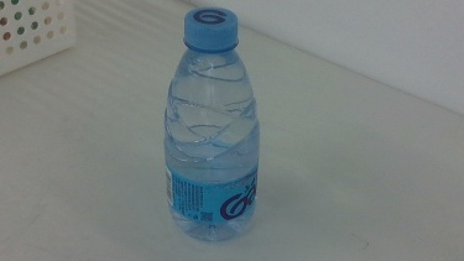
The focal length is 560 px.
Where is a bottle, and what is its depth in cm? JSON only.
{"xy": [212, 125], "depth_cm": 34.3}
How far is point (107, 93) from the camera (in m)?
0.553
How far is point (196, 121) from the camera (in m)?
0.344
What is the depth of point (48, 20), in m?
0.579
